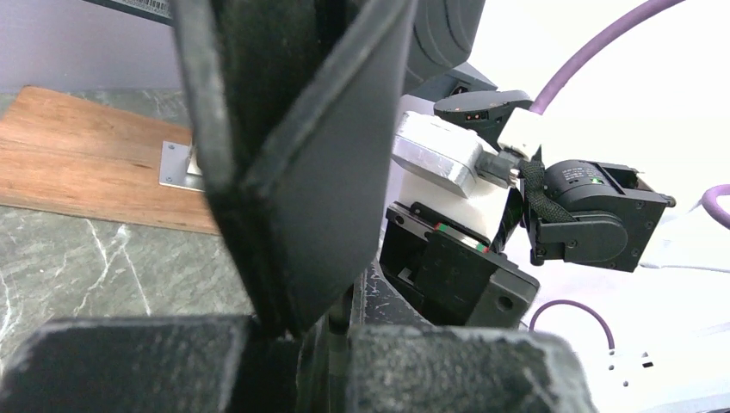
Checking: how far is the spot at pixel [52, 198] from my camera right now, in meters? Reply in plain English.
From where the picture was taken, the spot at pixel [52, 198] is about 0.389 meters away.
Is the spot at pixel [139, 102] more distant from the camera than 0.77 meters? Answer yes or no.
No
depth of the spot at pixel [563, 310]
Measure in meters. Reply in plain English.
The distance between the lens and the spot at pixel [563, 310] is 0.648 meters.
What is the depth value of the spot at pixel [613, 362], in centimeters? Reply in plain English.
Along the camera's viewing axis, the spot at pixel [613, 362] is 35.3 centimeters out.
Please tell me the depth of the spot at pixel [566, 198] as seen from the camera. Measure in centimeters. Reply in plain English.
The spot at pixel [566, 198] has a depth from the camera of 24.6 centimeters.
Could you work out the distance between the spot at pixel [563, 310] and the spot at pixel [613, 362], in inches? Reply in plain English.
Measured in 3D, the distance from the spot at pixel [563, 310] to the spot at pixel [613, 362] is 12.5 inches.
